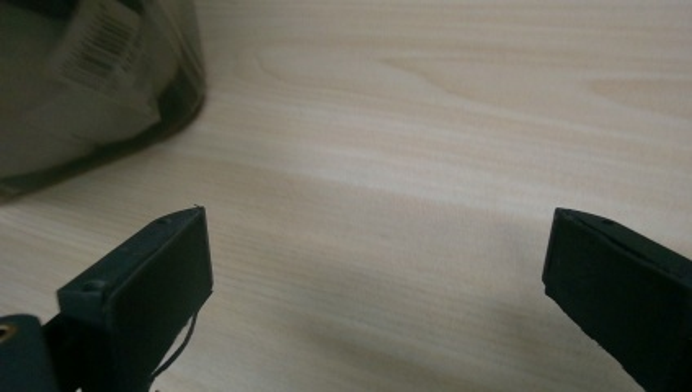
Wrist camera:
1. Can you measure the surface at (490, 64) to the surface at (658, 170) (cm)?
7.6 cm
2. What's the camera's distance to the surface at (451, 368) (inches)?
4.1 in
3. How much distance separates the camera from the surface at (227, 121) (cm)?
17.1 cm
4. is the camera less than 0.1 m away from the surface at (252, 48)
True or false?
False
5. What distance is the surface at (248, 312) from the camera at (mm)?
124 mm
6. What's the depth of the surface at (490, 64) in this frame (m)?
0.158 m
